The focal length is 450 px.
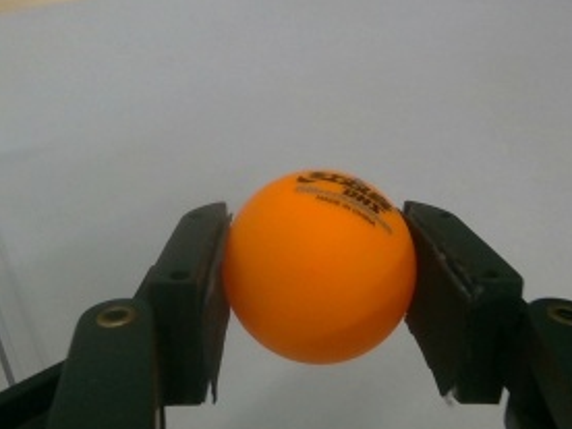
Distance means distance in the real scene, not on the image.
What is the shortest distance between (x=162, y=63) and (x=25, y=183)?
0.115 metres

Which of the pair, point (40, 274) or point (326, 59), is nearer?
point (40, 274)

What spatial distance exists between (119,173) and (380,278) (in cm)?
18.7

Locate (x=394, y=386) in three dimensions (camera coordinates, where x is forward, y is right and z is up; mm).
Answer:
(197, 47, -75)

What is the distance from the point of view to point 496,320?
71 mm

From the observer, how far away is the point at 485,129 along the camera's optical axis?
305mm

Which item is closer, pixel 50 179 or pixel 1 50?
pixel 50 179

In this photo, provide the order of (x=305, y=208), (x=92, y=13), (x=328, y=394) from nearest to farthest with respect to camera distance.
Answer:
(x=305, y=208) < (x=328, y=394) < (x=92, y=13)

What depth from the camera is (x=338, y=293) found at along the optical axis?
7.6 cm

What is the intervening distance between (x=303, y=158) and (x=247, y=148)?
3.3cm

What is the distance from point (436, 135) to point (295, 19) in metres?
0.137

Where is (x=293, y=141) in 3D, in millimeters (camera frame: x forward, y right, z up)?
(266, 4, 43)

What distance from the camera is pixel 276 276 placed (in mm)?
78

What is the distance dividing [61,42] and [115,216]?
0.136 metres

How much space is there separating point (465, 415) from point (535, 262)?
10.1 cm

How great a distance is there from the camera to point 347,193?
7.5 cm

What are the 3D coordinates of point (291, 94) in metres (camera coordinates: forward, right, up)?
(0.288, 0.003, 0.077)

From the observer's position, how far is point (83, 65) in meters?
0.268

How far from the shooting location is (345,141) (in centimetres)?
27.4

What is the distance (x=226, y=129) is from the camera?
0.261 meters

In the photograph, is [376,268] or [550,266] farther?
[550,266]

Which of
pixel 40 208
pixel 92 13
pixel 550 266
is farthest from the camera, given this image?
pixel 92 13

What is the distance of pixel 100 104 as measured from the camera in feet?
0.830
